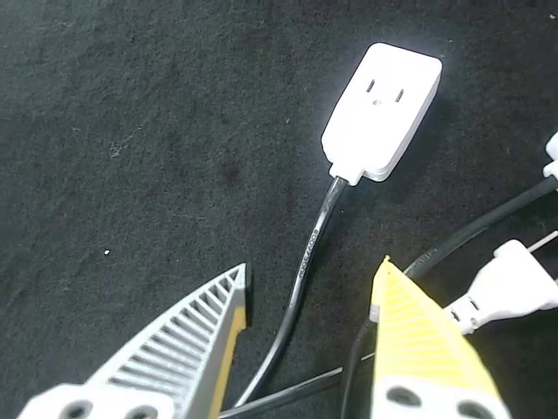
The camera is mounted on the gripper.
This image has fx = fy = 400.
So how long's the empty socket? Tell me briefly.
The object referred to as the empty socket is roughly 5.5 cm long.
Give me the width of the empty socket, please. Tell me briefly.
A grasp on the empty socket requires a jaw opening of about 3.1 cm.
